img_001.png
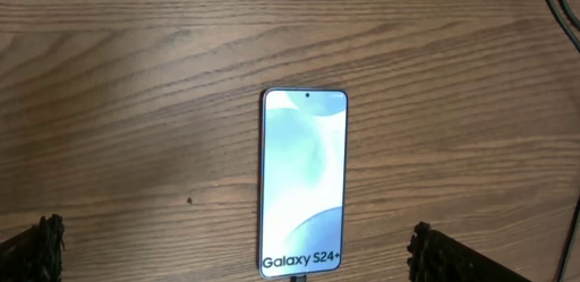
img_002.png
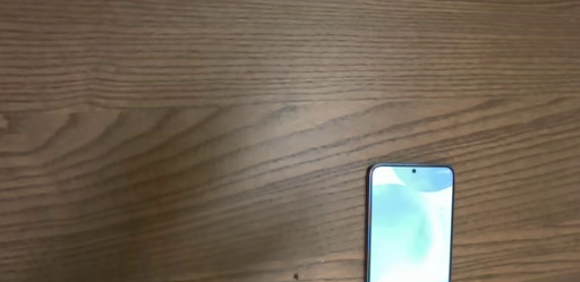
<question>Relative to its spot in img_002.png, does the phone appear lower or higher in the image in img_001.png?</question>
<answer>higher</answer>
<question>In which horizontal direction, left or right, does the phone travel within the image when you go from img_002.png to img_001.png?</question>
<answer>left</answer>
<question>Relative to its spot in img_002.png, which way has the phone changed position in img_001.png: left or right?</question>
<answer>left</answer>
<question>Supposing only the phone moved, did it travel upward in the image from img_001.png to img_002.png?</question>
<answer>no</answer>
